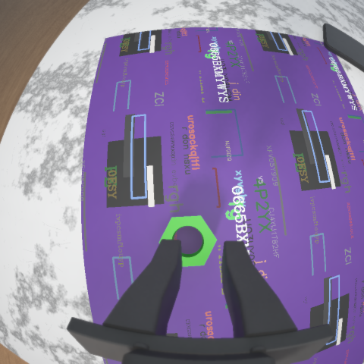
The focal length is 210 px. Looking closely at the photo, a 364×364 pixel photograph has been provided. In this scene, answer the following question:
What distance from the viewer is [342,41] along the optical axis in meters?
0.182

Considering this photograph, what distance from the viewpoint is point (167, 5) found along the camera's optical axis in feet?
0.682

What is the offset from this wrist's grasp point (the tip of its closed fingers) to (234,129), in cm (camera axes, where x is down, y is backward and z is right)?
(-8.0, -6.3, 3.3)

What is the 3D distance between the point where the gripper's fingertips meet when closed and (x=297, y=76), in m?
0.198

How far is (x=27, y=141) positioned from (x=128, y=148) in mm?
116

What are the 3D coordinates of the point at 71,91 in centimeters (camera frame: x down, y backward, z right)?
(-9.1, -18.0, -11.4)

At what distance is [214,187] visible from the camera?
0.501ft

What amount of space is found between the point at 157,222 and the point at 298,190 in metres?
0.114

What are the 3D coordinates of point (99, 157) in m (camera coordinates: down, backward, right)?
(-0.020, -0.162, -0.068)

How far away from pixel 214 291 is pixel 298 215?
87 mm

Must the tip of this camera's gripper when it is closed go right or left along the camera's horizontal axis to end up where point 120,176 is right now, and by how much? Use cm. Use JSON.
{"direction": "left", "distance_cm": 5.7}

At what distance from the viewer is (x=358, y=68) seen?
0.178m

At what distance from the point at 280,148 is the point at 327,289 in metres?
0.129

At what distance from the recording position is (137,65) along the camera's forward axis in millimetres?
182

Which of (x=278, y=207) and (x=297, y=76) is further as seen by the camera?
(x=297, y=76)

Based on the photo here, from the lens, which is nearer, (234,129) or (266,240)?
(266,240)

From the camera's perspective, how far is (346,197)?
0.478ft

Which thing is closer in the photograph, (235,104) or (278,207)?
(278,207)

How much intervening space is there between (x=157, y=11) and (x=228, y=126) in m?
0.193

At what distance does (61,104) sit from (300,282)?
10.52 inches

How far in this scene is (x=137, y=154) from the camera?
0.528 feet

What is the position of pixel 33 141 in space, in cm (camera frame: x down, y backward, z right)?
(-3.9, -17.0, -14.8)

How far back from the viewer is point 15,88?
3.546 feet

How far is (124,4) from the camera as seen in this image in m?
0.214
